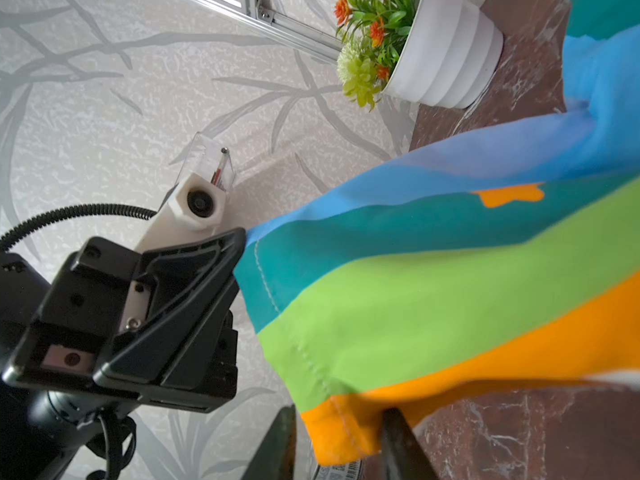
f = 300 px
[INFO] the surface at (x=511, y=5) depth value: 14.5 inches.
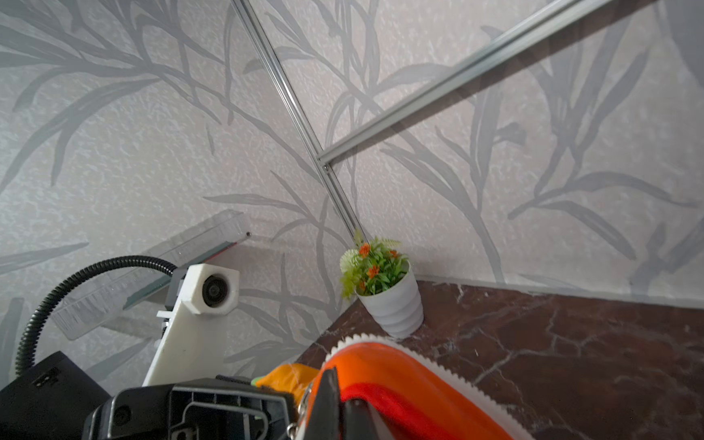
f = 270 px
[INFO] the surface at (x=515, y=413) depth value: 14.0 inches.
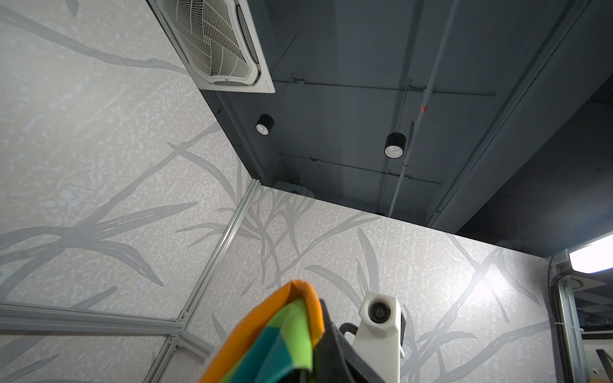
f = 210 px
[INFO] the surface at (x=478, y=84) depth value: 81.1 inches.
